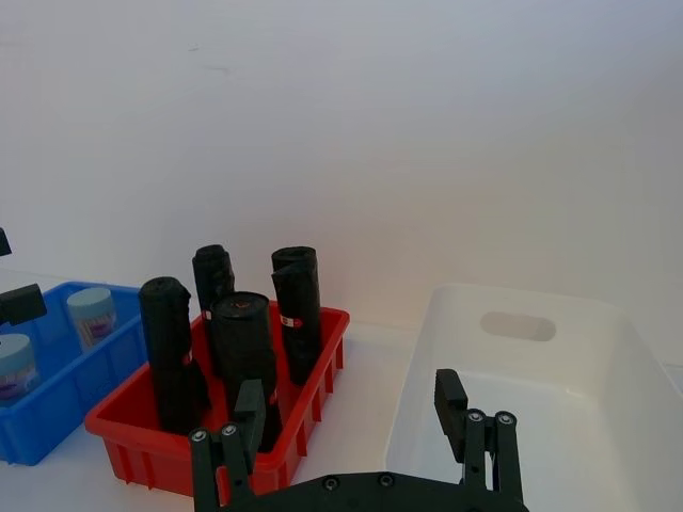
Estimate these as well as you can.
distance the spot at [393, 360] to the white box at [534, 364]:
7 inches
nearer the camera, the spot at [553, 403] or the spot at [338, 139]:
The spot at [553, 403]
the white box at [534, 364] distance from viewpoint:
19 inches
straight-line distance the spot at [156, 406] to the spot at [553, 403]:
16 inches
